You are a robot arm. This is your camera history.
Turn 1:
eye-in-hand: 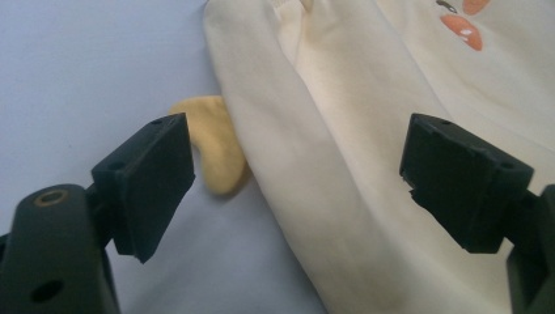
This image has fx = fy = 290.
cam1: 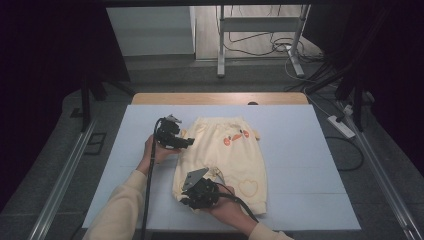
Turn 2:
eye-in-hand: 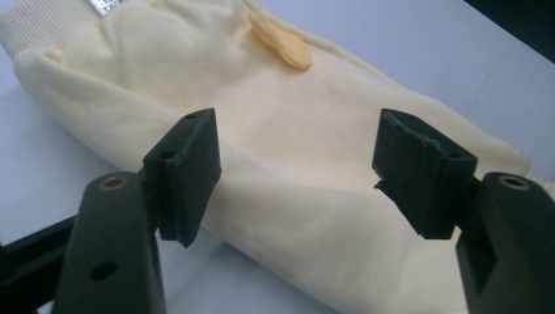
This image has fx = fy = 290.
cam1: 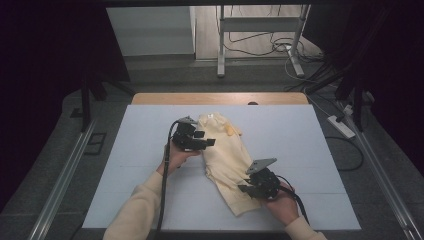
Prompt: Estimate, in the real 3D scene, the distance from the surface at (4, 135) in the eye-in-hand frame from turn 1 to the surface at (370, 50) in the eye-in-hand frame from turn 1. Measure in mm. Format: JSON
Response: {"result_mm": 175}

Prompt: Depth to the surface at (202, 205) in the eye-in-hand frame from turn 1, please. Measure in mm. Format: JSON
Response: {"result_mm": 128}

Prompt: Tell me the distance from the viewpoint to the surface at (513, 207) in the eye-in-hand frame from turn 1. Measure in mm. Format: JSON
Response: {"result_mm": 69}

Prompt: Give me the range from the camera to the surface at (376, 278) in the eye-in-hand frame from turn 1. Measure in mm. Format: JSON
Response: {"result_mm": 105}

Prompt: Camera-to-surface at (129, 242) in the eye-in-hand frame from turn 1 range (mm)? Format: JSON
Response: {"result_mm": 71}

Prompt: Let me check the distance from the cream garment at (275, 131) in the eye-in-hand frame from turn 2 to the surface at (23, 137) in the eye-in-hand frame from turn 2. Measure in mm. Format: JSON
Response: {"result_mm": 134}

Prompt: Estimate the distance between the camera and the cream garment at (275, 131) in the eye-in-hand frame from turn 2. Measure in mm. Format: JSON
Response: {"result_mm": 183}

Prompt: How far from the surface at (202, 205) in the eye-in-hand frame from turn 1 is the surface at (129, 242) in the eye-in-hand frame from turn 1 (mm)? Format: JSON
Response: {"result_mm": 57}

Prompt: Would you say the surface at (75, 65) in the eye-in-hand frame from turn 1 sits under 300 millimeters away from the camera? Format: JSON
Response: {"result": true}

